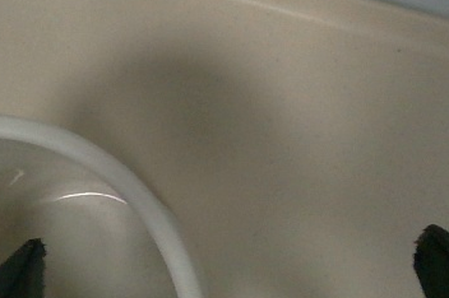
| fingertip approach distance the bare plate @ (333, 73) | 9.4 cm |
| side shift to align with the bare plate @ (333, 73) | 5.2 cm to the right |
